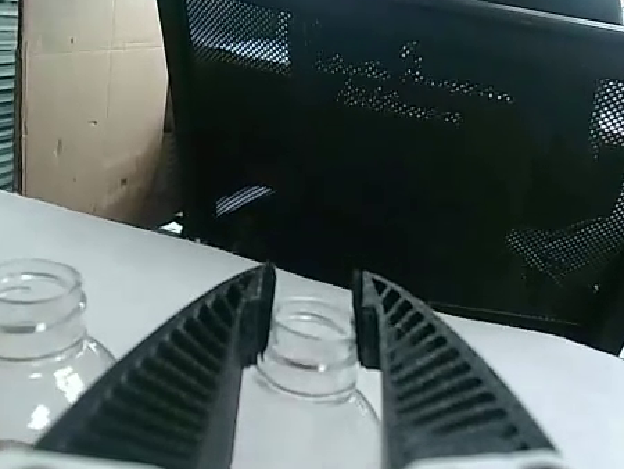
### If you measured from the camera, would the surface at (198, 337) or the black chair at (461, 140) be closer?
the surface at (198, 337)

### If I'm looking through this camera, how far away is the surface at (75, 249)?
381mm

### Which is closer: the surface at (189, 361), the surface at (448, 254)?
the surface at (189, 361)

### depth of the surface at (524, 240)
534mm

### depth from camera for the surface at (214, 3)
476mm

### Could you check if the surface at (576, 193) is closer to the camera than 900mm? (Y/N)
Y

